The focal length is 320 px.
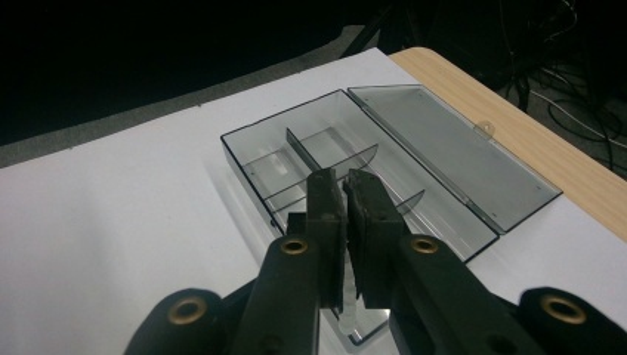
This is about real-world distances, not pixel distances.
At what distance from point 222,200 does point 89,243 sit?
104mm

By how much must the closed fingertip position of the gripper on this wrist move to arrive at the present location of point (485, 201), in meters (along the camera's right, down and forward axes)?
(0.119, 0.012, 0.124)

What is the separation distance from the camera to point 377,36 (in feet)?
4.512

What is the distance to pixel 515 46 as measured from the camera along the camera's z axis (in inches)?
49.76

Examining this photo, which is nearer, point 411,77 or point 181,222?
point 181,222

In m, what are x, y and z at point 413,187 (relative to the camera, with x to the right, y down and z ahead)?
(0.083, 0.008, 0.265)

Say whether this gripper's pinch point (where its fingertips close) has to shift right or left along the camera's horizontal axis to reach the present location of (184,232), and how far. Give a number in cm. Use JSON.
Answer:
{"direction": "left", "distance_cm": 11.1}

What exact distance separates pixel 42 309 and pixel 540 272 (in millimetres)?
356

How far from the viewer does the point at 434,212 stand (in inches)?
10.05

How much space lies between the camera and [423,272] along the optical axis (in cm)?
6.3

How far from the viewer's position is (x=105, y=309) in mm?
217

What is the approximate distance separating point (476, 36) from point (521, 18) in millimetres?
160

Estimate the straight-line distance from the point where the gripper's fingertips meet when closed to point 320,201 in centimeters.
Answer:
2.6

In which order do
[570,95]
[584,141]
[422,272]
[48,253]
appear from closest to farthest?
[422,272] < [48,253] < [584,141] < [570,95]

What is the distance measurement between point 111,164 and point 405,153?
26.2cm

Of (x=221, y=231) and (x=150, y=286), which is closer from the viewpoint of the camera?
(x=150, y=286)

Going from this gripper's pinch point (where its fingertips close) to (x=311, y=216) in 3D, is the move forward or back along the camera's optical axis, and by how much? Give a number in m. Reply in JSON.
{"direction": "back", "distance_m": 0.031}

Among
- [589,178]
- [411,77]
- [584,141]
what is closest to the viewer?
[589,178]

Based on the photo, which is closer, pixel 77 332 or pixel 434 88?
pixel 77 332

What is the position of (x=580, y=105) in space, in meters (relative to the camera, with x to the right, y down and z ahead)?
(1.097, -0.292, 1.308)

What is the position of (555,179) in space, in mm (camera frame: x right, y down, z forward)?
(233, 3, 307)

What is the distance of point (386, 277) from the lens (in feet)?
0.258

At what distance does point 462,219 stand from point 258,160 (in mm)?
178

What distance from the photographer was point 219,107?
1.128 ft

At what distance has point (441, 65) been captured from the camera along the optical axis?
1.428ft

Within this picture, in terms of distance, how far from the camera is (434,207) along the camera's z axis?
25.4 centimetres

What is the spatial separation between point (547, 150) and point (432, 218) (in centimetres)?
18.2
